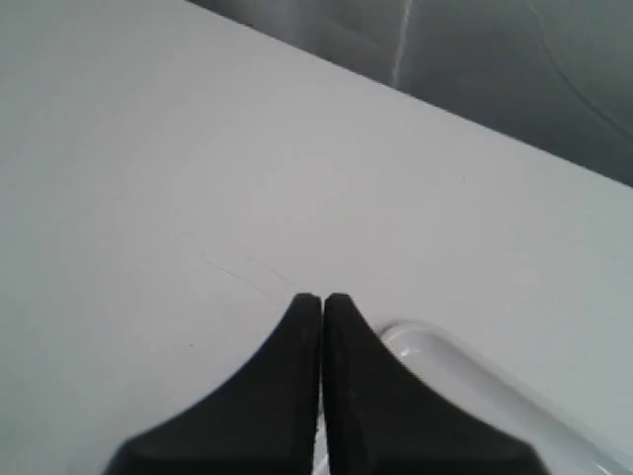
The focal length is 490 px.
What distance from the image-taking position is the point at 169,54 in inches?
21.23

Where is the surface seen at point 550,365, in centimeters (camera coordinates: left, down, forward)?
(-15.6, 9.8, 32.6)

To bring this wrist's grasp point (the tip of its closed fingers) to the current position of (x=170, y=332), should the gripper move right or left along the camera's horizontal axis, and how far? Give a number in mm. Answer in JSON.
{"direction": "left", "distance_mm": 105}

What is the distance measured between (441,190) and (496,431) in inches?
14.44

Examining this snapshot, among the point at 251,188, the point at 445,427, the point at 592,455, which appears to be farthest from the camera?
the point at 251,188

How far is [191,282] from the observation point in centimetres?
37.2

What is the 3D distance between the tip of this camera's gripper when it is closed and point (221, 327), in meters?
0.24

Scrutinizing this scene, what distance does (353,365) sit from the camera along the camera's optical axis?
0.08 metres

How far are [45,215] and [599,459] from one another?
44.0 cm

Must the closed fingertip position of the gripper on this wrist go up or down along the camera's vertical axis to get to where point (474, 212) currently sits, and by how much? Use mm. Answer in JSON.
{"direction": "up", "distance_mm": 38}

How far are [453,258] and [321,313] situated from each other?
290 millimetres

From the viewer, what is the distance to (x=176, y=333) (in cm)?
34.8

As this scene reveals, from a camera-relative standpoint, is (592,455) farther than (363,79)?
No

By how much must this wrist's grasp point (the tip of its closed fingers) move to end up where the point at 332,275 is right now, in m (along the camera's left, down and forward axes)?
(-0.012, 0.010, 0.251)

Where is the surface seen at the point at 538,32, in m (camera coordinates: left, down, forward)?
(-0.210, -0.175, 0.464)

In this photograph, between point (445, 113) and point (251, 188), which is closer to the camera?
point (251, 188)

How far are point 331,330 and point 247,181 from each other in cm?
34.2

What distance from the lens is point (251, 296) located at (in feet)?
1.19

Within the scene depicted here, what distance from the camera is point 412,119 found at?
1.527 ft

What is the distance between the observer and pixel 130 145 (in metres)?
0.46

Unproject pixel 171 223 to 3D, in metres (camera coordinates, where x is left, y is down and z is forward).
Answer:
(0.119, 0.004, 0.405)

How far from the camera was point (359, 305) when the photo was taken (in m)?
0.36

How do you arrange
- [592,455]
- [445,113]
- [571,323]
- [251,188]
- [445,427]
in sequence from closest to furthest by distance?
[445,427] < [592,455] < [571,323] < [251,188] < [445,113]

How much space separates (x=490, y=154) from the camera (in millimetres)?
436

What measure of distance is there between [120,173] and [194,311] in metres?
0.16

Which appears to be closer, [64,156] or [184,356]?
[184,356]

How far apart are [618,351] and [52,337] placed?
0.39 meters
